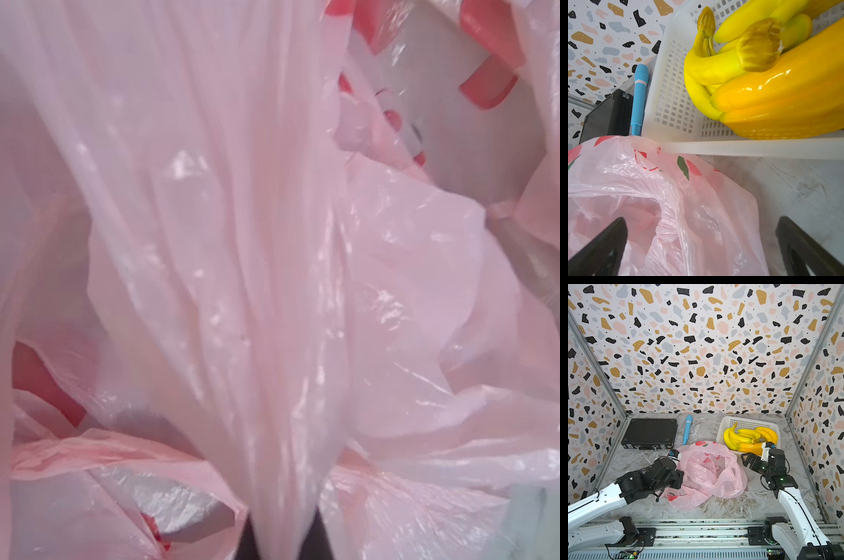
In camera coordinates, the surface at (x=452, y=503) has a depth of 0.222 m.
From the surface at (x=28, y=521) to the surface at (x=129, y=429) it is 0.053 m.
The camera sees the surface at (x=186, y=507) at a depth of 0.252 m.
Measured from the camera, the surface at (x=129, y=429) is 0.250 m away.
Along the camera's viewing axis, the surface at (x=167, y=539) is 0.249 m out.
